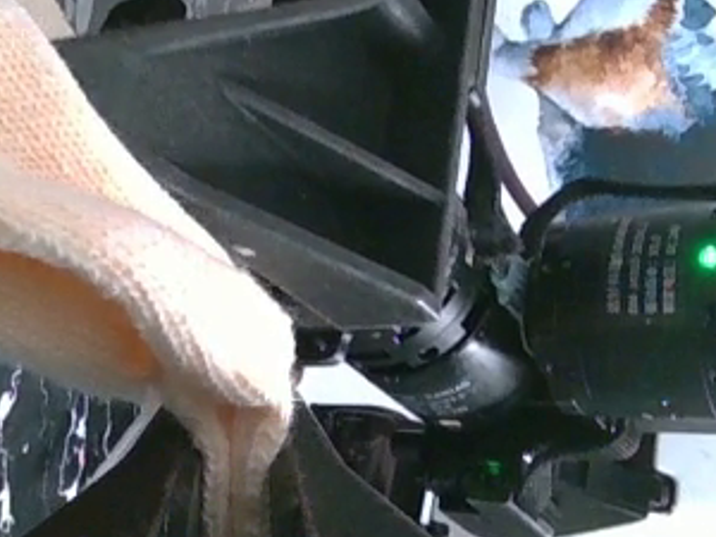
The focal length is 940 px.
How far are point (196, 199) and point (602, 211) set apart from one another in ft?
0.49

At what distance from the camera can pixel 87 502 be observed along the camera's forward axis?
9.1 centimetres

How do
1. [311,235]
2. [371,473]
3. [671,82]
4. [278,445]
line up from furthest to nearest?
[671,82] → [371,473] → [311,235] → [278,445]

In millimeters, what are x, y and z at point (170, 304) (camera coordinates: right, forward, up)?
(-21, 104, -4)

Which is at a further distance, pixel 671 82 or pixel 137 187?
pixel 671 82

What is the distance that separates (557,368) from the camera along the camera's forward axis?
255 millimetres

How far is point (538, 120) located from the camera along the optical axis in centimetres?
73.6

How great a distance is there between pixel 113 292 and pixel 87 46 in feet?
0.14

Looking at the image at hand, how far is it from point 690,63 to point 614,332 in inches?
20.60

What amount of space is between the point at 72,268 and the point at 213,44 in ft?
0.20

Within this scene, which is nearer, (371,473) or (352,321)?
(352,321)

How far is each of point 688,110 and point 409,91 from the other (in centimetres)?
57.8

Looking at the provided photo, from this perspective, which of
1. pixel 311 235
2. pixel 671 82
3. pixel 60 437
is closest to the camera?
pixel 311 235

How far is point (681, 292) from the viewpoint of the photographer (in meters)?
0.23

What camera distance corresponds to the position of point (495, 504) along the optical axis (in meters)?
0.30

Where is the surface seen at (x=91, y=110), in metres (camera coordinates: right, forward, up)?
(-0.033, 0.112, 0.019)

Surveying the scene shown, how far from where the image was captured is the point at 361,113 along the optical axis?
0.18m

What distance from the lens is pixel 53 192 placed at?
0.10 meters

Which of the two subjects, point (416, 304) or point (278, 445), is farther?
point (416, 304)

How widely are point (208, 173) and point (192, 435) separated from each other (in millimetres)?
48

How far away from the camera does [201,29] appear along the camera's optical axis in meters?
0.15

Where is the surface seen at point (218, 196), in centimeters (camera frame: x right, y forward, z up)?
(-2.1, 14.1, 1.1)

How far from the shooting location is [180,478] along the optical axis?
0.10m
